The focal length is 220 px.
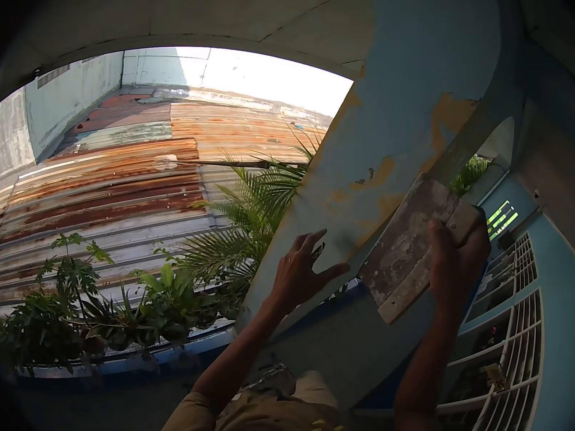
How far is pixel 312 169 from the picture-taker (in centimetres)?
48.4

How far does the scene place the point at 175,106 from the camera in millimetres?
5069

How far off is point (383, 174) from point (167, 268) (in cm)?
124.6

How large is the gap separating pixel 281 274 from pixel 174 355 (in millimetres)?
1376

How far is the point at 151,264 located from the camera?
8.003 ft

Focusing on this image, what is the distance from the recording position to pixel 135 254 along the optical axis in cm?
224.7

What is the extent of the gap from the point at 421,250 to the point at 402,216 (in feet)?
0.19

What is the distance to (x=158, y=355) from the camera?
109.1cm

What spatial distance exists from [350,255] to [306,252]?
0.369 ft

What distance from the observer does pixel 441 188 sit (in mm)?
233

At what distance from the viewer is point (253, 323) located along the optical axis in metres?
0.34

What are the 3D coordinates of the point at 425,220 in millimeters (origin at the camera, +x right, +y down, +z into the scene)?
(181, 5, 252)

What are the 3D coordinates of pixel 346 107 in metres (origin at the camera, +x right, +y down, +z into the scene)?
(0.107, -0.204, 0.370)

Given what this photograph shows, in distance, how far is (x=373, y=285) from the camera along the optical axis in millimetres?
312

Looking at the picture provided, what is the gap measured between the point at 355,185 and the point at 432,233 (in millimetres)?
195

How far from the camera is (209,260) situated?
1000mm

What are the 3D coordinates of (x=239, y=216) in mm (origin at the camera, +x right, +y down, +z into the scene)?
(-305, 2, 1387)
